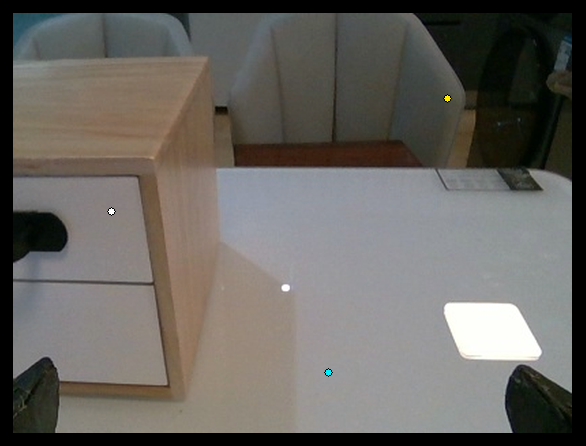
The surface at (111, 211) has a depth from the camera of 0.342 metres.
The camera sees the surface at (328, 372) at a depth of 0.488 metres.
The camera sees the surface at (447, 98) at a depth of 1.131 metres.
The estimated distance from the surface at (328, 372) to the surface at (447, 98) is 0.796 metres.
